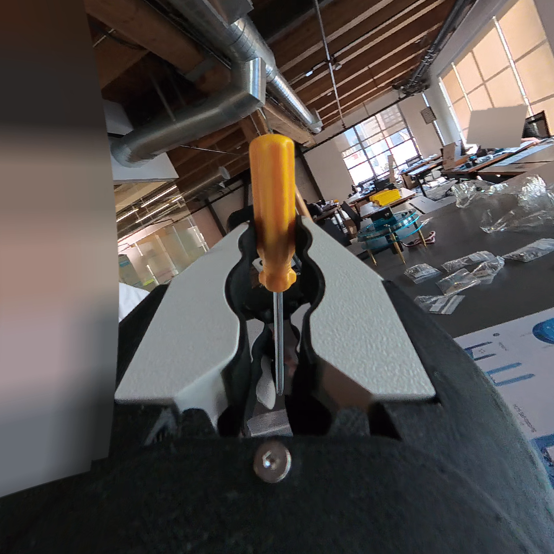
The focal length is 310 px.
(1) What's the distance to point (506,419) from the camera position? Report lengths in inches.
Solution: Around 2.5 in.
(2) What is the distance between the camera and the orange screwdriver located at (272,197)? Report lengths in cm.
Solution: Around 11.9 cm.
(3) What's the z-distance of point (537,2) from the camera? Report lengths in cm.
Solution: Around 359.3 cm.
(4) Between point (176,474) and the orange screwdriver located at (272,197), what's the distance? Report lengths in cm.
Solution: Around 9.3 cm.
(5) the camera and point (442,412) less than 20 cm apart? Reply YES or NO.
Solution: YES.
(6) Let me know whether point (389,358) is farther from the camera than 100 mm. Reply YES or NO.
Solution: NO.
